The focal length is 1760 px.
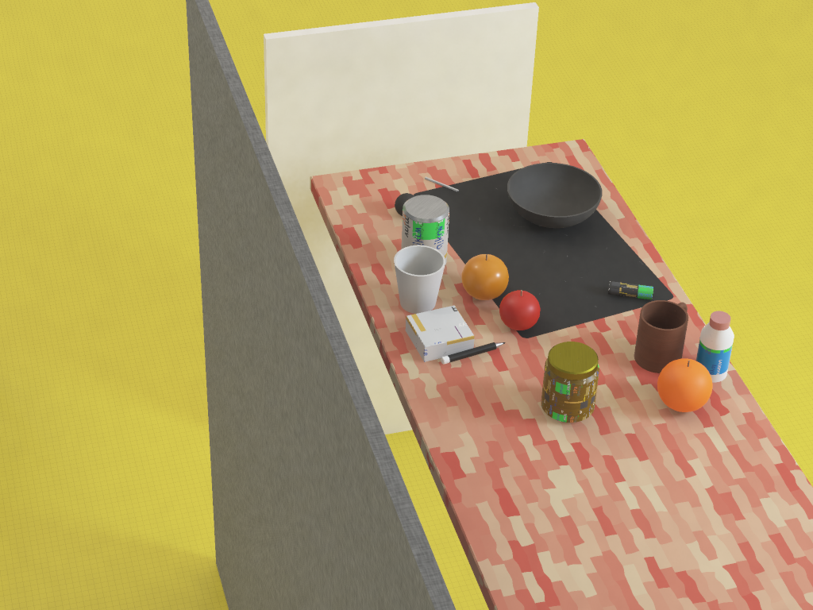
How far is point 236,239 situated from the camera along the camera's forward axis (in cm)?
263.8

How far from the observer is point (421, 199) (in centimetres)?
280.3

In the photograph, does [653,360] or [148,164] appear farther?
[148,164]

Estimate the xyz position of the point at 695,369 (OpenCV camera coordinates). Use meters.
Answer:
(0.418, 0.094, 2.556)

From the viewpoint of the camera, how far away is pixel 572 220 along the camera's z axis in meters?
2.890

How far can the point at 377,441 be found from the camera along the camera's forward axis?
193.0 centimetres

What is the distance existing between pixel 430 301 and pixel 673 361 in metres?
0.399

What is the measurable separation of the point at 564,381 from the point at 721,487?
26.5cm

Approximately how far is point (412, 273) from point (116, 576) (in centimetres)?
113.8

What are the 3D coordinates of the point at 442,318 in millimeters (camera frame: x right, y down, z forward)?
(55, 20, 2698)

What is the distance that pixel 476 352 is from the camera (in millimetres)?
2672

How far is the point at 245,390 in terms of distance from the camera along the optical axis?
279.1 cm

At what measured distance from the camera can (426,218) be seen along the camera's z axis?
2765mm

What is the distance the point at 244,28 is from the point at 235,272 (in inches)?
105.68

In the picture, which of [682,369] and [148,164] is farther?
[148,164]

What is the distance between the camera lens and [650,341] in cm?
262.8

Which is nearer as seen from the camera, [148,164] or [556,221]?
[556,221]
